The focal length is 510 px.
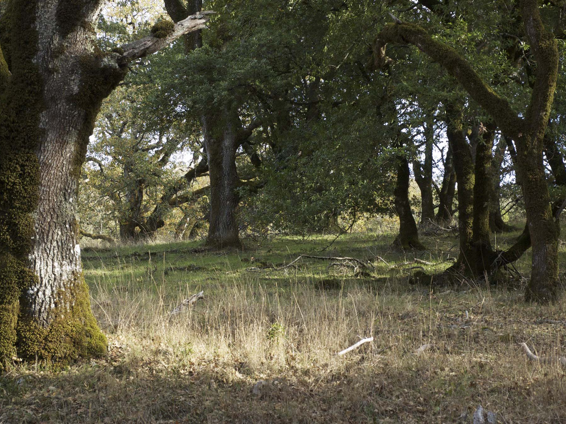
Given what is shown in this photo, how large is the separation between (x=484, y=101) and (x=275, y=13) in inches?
253

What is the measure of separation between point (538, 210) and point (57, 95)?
6924 millimetres

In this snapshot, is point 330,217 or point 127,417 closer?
point 127,417

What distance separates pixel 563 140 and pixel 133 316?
833 centimetres

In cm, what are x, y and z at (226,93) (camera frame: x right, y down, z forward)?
(-153, -319, 1369)

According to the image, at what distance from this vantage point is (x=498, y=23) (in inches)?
368

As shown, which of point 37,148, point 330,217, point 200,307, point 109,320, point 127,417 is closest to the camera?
point 127,417

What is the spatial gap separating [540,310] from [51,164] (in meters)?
6.94

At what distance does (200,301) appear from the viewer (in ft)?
29.0

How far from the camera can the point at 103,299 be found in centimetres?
812

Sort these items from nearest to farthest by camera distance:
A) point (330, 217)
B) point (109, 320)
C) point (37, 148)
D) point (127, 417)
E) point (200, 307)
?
1. point (127, 417)
2. point (37, 148)
3. point (109, 320)
4. point (200, 307)
5. point (330, 217)

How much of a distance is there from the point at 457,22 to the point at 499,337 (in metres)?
5.15

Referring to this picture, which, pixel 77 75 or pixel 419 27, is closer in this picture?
pixel 77 75

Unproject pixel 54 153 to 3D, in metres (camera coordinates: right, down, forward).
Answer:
(-2.51, -0.64, 5.60)

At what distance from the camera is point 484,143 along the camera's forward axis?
9.40 metres

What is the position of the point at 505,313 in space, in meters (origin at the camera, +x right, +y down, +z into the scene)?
(3.31, 1.52, 7.54)

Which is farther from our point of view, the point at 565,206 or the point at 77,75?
the point at 565,206

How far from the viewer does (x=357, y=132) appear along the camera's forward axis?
11.9m

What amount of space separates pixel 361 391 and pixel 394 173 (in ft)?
37.4

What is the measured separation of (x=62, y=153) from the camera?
5664 millimetres

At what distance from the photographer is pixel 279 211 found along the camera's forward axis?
1524 cm

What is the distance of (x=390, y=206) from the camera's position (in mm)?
16457

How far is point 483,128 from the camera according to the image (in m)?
7.69
